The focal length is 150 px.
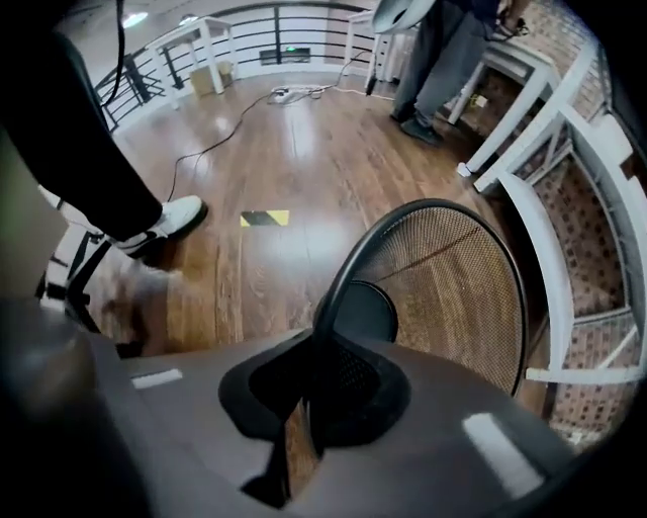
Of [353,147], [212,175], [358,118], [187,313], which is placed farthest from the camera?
[358,118]

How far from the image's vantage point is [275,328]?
0.308 metres

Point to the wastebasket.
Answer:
(456, 294)

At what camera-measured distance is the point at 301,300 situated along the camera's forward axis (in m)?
0.332

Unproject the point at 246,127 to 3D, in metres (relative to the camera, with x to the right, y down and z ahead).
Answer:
(-0.372, -0.625, 0.558)

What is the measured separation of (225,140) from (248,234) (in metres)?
0.550

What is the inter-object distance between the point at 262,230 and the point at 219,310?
224mm

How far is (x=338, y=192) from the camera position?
0.440m

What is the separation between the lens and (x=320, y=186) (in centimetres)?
44.4

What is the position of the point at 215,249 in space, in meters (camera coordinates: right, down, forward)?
(-0.284, -0.022, 0.355)

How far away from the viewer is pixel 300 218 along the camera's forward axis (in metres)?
0.402

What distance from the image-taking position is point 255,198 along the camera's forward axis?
41.5cm

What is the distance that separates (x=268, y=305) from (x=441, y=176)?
81.2cm

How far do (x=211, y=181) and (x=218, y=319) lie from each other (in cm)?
45.5

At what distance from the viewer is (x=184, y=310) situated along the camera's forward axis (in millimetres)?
297

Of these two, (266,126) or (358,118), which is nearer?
(266,126)

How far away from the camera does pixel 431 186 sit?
0.492 m

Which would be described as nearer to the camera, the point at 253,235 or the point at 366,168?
the point at 253,235
